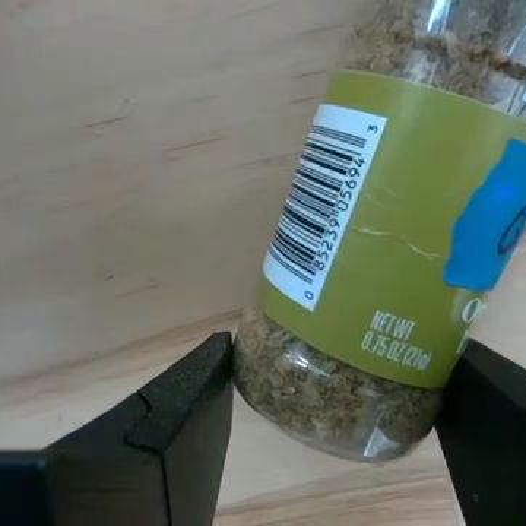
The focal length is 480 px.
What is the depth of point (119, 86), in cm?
10.4
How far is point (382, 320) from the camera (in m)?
0.074
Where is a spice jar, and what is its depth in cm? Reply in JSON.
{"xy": [465, 82], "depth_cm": 6.7}
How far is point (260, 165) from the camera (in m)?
0.110
